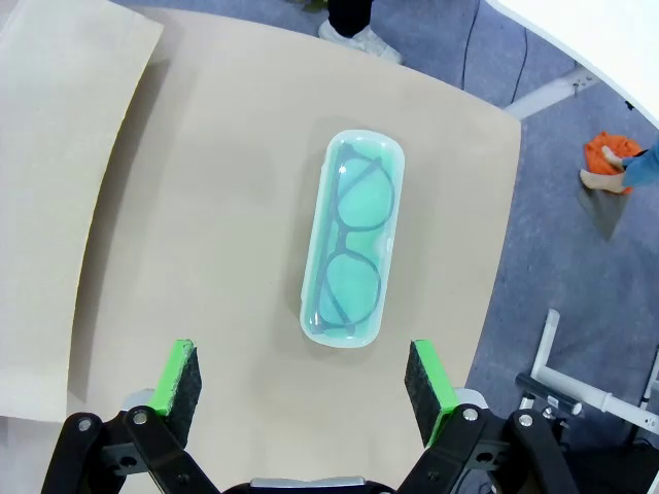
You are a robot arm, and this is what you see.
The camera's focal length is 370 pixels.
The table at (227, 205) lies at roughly 0.28 metres from the camera.
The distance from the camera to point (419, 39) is 1.22 metres.
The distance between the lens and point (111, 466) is 0.08 metres.
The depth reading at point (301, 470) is 0.29 metres.
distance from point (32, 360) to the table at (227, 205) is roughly 0.20 metres
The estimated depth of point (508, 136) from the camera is 0.32 metres.
